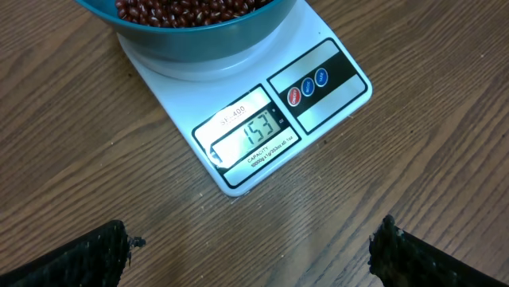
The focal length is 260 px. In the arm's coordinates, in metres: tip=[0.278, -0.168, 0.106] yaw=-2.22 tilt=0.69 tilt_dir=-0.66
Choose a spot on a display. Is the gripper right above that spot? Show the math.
Display: pixel (251, 134)
Where the gripper would land: (252, 220)
Offset right in the picture ≈ -0.002 m
Offset up in the picture ≈ 0.065 m
Picture right, in the arm's axes = (cos(yaw), sin(yaw)) = (cos(-2.22), sin(-2.22)) = (-0.605, -0.797)
Picture up, in the arm's axes = (-sin(yaw), cos(yaw)) = (0.797, -0.605)
Move = offset right · picture right + offset up · picture up = -0.002 · (-0.605, -0.797) + 0.065 · (0.797, -0.605) = (0.053, -0.038) m
New position = tip + move = (0.278, -0.168) + (0.053, -0.038) = (0.331, -0.206) m
Length of the move = √(0.053² + (-0.038)²) = 0.065 m
Lined up (within 0.02 m)? 0.065 ≥ 0.02, so no
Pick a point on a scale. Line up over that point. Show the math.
Scale: pixel (253, 103)
Where the gripper would land: (252, 220)
Offset right in the picture ≈ -0.001 m
Offset up in the picture ≈ 0.090 m
Picture right, in the arm's axes = (cos(yaw), sin(yaw)) = (cos(-2.22), sin(-2.22)) = (-0.605, -0.797)
Picture up, in the arm's axes = (-sin(yaw), cos(yaw)) = (0.797, -0.605)
Move = offset right · picture right + offset up · picture up = -0.001 · (-0.605, -0.797) + 0.090 · (0.797, -0.605) = (0.072, -0.054) m
New position = tip + move = (0.278, -0.168) + (0.072, -0.054) = (0.350, -0.222) m
Length of the move = √(0.072² + (-0.054)²) = 0.090 m
Already lined up (within 0.02 m)? 0.090 ≥ 0.02, so no
